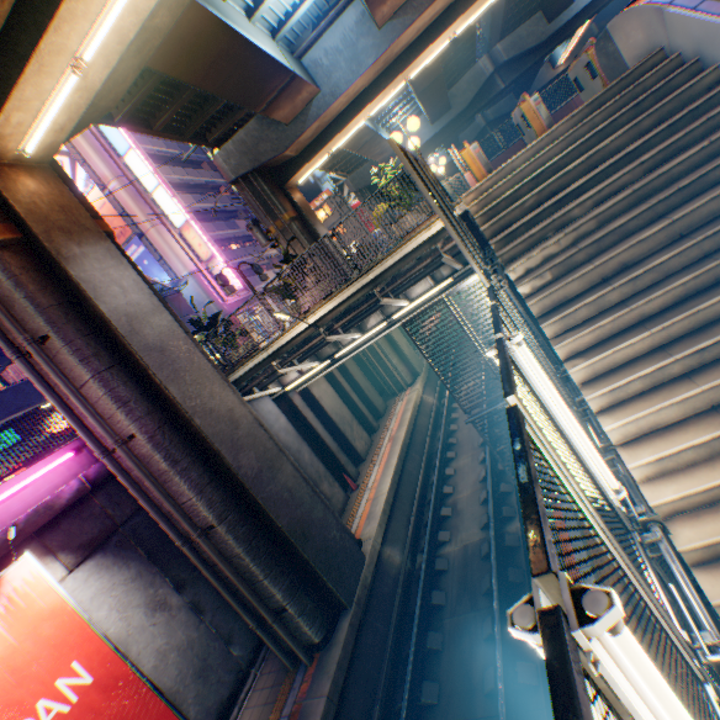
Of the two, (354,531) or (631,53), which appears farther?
(354,531)

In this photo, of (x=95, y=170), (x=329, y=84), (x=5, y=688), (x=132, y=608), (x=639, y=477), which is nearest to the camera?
(x=639, y=477)

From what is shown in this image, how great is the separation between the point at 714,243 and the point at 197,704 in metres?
12.3

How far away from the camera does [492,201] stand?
25.3ft

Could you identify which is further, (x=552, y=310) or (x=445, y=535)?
(x=445, y=535)

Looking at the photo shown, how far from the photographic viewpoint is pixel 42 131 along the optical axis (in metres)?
8.01

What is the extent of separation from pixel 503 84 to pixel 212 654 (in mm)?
42719

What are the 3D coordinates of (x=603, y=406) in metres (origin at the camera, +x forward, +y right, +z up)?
(4.77, 2.97, -0.56)

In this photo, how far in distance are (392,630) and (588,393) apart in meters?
7.98

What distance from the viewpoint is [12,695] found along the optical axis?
6.27 metres

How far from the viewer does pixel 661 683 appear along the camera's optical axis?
122 cm

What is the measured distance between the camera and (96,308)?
837cm

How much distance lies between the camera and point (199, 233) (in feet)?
107

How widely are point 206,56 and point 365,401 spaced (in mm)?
14836

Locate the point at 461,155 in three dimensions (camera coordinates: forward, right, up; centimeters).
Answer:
(1058, 280, 560)

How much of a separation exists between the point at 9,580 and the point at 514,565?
9789 mm

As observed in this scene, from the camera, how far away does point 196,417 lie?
8.86 meters

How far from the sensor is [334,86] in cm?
1674

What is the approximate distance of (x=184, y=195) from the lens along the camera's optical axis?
36.4m

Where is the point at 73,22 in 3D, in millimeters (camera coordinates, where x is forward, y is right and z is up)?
(6622, -4866, 5739)

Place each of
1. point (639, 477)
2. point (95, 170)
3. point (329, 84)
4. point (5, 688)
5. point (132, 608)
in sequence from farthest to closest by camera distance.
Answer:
point (95, 170) > point (329, 84) > point (132, 608) > point (5, 688) > point (639, 477)

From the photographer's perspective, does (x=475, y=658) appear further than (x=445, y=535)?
No

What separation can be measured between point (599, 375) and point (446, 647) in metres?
7.05
